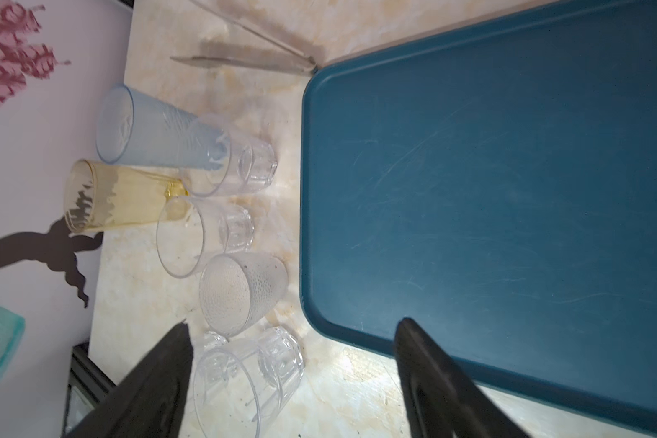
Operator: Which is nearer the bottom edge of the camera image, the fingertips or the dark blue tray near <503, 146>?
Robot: The fingertips are nearer the bottom of the camera image than the dark blue tray near <503, 146>.
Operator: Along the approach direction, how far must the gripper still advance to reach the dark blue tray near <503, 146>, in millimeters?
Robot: Approx. 155 millimeters.
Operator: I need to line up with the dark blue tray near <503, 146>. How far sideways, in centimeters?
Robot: Best guess: 16.9 centimeters to the right.
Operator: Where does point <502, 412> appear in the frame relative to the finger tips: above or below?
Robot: In the frame, point <502, 412> is below the finger tips.
